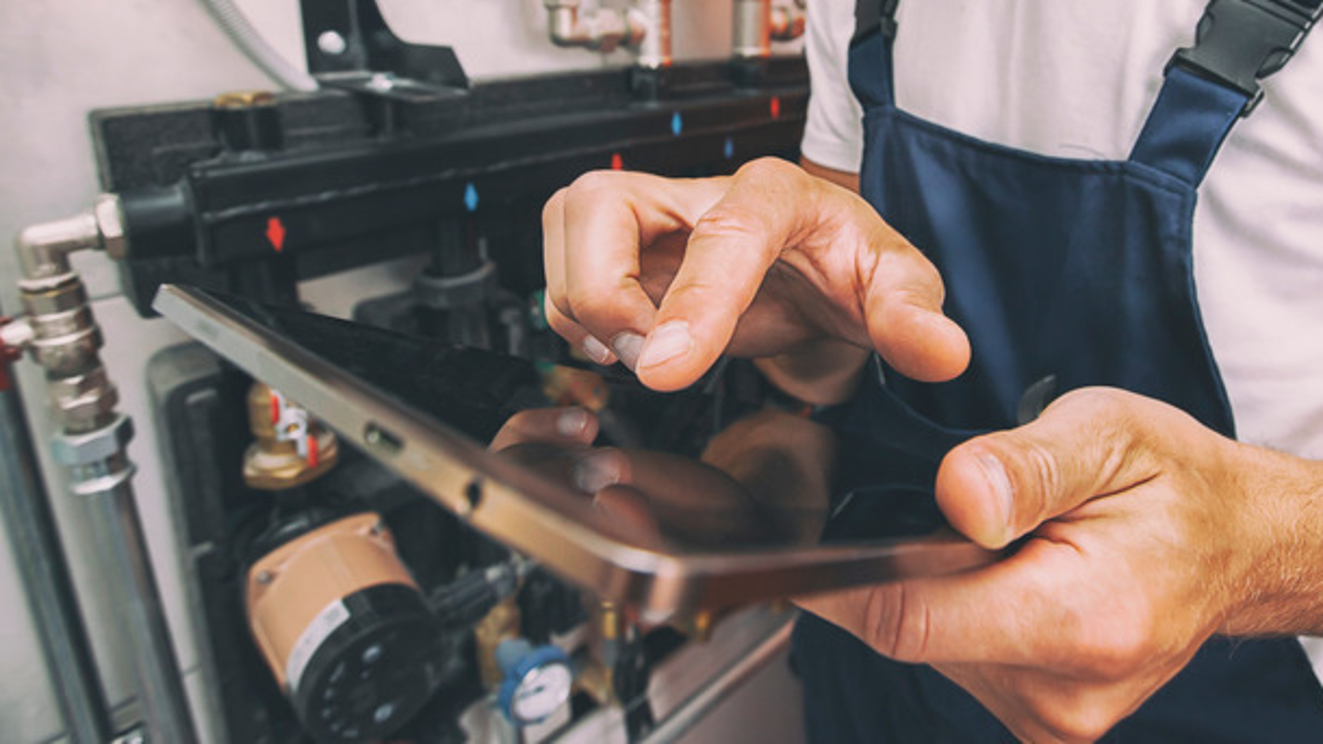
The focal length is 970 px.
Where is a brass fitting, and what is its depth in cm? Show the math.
Position in the image: (285, 443)
Endpoints: (252, 387), (306, 482)
Size in pixels = √((306 - 252)² + (482 - 387)²) = 109 px
True size ≈ 6.0 cm
Depth = focal length × true size / size in pixels = 970 × 6.0 / 109 = 53.4 cm
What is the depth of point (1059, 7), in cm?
46.0
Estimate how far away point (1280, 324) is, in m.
0.429
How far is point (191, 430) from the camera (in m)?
0.525
